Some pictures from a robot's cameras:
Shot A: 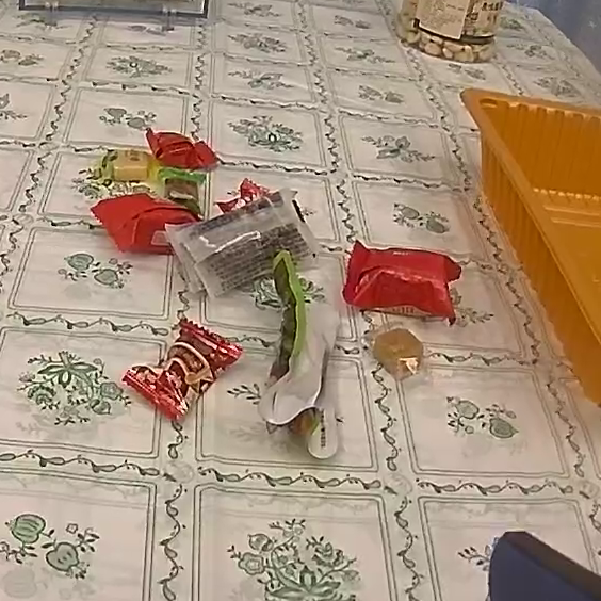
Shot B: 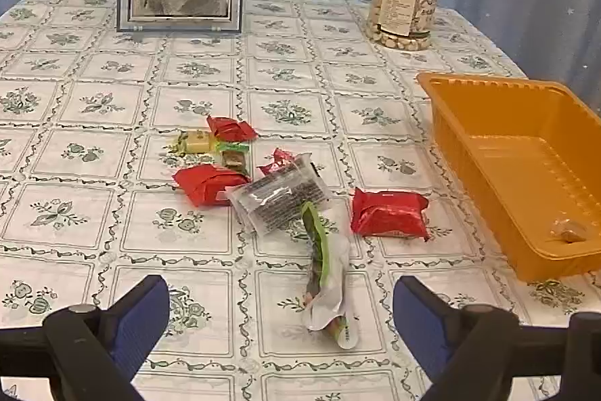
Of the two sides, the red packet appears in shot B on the right.
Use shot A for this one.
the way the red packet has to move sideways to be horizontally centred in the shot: right.
